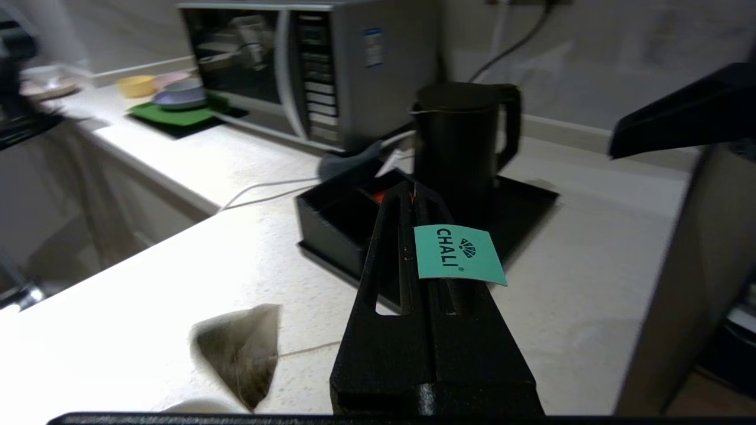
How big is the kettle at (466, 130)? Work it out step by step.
True size ≈ 19.1 cm
Edges: (466, 82), (466, 216)
Size in the image = 216 - 82 = 134 px
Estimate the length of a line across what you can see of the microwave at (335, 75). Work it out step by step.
True size ≈ 54.3 cm
Edges: (199, 75), (436, 75)
Size in the image = 436 - 199 = 237 px
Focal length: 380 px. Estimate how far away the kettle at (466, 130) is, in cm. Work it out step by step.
Depth = focal length × true size / size in the image = 380 × 19.1 / 134 = 54.2 cm
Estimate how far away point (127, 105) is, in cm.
113.4
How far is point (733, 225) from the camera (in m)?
0.711
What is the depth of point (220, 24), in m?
0.761
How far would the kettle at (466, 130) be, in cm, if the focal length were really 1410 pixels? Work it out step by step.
Depth = focal length × true size / size in the image = 1410 × 19.1 / 134 = 201.0 cm
